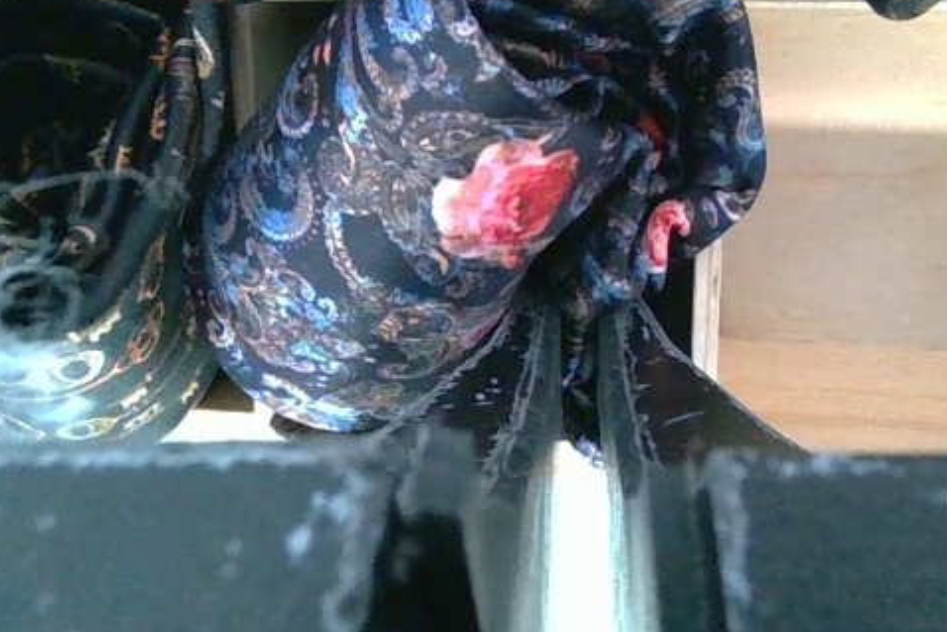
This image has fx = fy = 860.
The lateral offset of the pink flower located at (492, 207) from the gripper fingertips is 0.010 m to the left.
